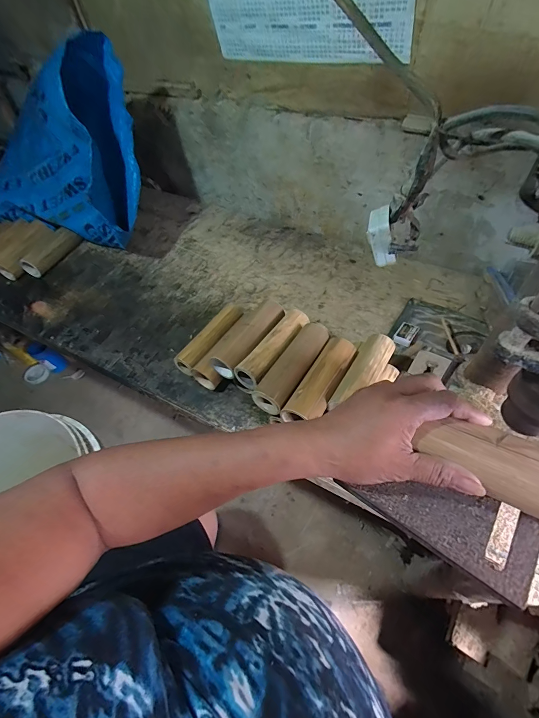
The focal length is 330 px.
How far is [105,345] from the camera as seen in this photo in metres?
0.761

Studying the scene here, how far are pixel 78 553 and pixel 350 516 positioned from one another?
873 mm

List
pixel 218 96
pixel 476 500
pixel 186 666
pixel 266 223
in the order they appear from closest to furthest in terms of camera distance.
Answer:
pixel 186 666 < pixel 476 500 < pixel 218 96 < pixel 266 223

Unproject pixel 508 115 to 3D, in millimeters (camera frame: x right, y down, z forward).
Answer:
(153, -156, 209)

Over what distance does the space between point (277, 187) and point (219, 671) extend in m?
1.039

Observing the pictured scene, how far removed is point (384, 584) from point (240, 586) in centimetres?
73.0

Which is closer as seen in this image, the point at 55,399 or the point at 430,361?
the point at 430,361

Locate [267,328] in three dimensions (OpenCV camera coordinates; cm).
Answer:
(-0.4, -6.0, 63.4)

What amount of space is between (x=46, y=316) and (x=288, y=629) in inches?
33.52

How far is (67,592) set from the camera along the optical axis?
25.0 cm

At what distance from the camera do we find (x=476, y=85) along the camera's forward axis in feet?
2.076

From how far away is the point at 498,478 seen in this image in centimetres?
25.6

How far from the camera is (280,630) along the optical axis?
30.1cm

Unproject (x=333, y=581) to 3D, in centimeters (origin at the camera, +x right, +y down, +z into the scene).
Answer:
(17.7, 61.6, 90.7)

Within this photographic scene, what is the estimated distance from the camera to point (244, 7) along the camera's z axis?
71.1 centimetres

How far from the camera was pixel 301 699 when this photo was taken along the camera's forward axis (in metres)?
0.259

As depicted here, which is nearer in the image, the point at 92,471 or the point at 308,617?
the point at 92,471

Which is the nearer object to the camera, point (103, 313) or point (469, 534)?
point (469, 534)

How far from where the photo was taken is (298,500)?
1.010m

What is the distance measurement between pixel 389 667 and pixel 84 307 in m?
1.158

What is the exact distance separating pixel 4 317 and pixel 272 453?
90.7 cm

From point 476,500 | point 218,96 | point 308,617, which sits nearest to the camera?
point 476,500

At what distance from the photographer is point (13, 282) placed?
0.896 metres
